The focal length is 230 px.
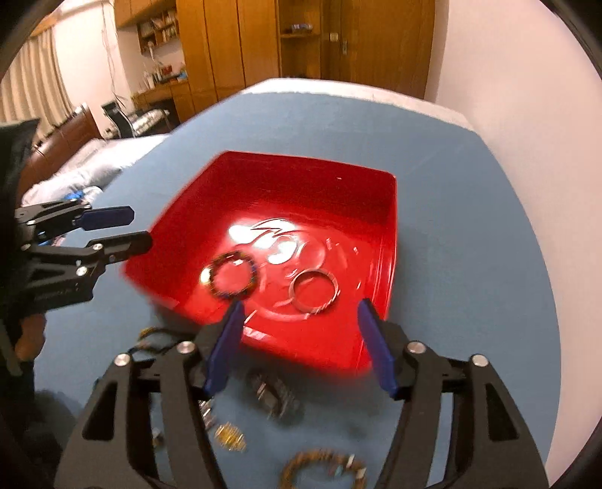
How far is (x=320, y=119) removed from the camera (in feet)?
1.757

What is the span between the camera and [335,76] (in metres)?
1.943

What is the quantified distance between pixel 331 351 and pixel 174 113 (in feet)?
9.979

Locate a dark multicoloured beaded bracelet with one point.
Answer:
[253,276]

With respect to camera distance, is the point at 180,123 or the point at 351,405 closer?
the point at 351,405

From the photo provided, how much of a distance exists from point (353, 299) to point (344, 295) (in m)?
0.011

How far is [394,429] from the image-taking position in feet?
0.482

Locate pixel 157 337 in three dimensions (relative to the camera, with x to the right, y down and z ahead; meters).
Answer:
(-0.159, 0.100, 0.203)

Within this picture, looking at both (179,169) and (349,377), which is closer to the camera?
(349,377)

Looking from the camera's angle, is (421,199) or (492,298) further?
(421,199)

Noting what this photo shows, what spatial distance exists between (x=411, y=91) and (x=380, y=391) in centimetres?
260.5

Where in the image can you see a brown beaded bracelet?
(324, 466)

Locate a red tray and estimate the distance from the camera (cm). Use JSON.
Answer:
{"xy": [301, 181], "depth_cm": 30.4}

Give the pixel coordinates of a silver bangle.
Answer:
[294, 293]

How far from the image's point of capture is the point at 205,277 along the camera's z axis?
25.3 centimetres

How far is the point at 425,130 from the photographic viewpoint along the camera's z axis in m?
0.535

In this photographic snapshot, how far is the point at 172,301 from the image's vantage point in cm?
23.3

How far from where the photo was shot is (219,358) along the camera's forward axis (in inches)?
2.86

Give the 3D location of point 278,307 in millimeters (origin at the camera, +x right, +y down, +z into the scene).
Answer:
(-25, 62, 232)

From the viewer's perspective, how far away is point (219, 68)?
5.364 feet

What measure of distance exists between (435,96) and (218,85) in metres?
2.033
